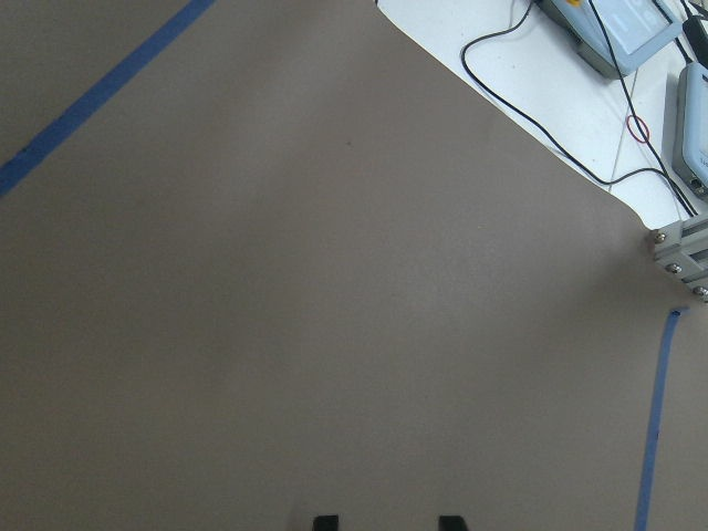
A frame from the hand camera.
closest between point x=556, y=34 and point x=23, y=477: point x=23, y=477
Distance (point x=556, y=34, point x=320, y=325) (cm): 58.4
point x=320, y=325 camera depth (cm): 27.0
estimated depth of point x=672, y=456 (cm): 34.9
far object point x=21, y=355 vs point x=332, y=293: point x=332, y=293
